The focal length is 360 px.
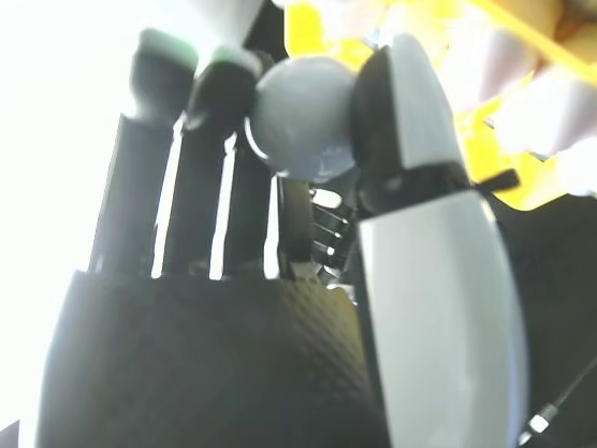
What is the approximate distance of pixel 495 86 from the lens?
7.21 inches

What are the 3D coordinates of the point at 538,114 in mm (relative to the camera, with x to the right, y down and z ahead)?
(122, -56, 180)

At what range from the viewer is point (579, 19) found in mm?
172

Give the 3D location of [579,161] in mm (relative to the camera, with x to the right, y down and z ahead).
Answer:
(157, -35, 196)

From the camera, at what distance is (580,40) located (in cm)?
16.3

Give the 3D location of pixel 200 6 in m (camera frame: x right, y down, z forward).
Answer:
(-0.118, -0.260, 0.441)

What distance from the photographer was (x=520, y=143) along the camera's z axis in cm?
20.9

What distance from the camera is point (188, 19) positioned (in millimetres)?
444

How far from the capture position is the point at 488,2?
16.2 centimetres

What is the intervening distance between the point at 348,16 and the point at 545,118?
0.13 m

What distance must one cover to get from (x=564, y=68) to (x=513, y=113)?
0.04 metres

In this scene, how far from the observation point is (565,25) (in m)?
0.17

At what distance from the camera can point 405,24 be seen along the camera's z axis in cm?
22.0

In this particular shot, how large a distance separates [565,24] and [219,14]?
0.41m

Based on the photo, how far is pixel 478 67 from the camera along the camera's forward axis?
0.18 meters

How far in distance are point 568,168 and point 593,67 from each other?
0.07 metres
